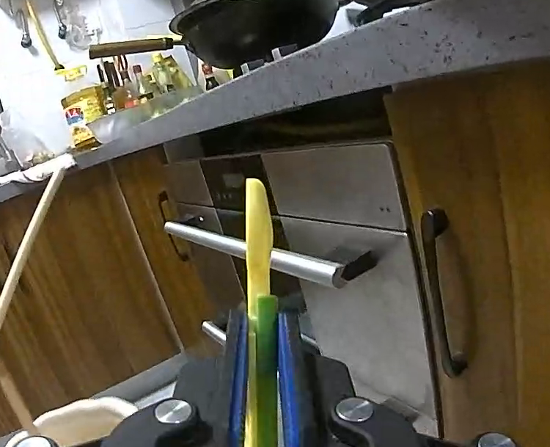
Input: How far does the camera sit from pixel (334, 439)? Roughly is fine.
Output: 3 inches.
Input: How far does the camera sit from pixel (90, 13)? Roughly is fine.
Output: 64 inches.
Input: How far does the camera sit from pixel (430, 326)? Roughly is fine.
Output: 15 inches.
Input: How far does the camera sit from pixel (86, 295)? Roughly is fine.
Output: 49 inches.
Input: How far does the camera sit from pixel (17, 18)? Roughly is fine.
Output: 58 inches.
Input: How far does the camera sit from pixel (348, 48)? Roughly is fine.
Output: 12 inches.
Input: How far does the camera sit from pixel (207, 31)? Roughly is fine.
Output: 34 inches.
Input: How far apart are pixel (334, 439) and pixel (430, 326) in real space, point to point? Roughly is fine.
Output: 13 inches.
